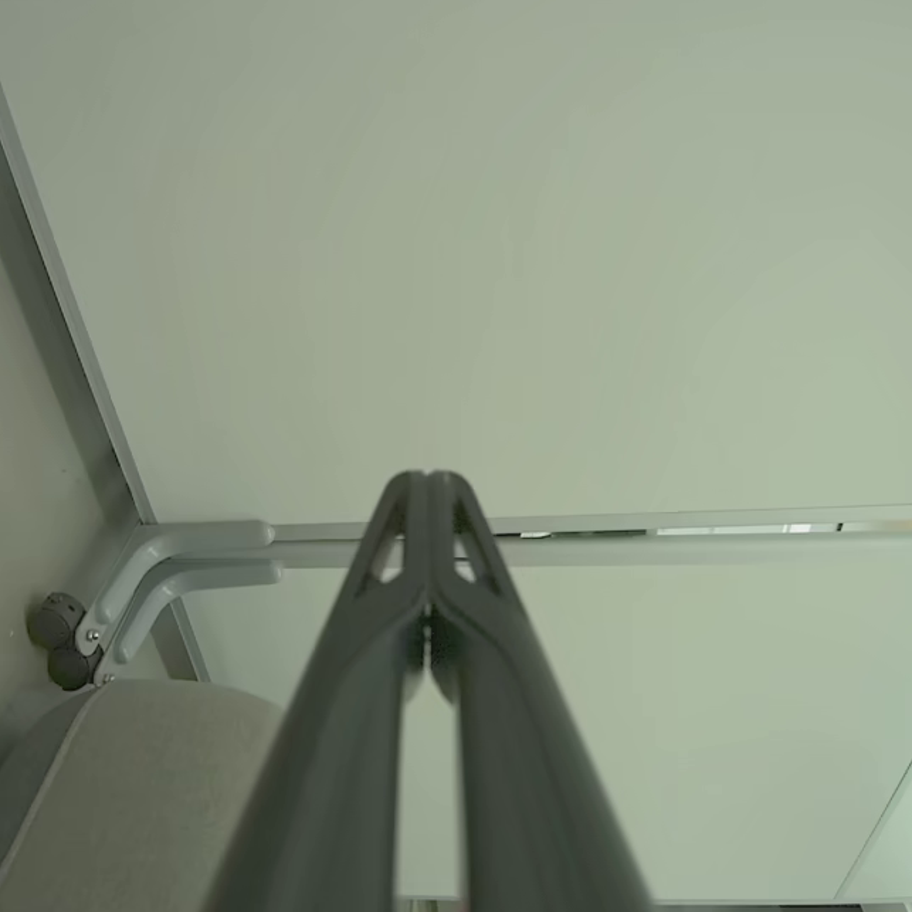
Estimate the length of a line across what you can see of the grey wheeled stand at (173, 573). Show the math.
True span ≈ 29.0 cm
Endpoints: (43, 647), (263, 523)
Apparent span = √((263 - 43)² + (647 - 523)²) = 253 px
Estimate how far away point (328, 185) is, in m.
0.669
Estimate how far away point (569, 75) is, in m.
0.602
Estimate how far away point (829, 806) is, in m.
1.195
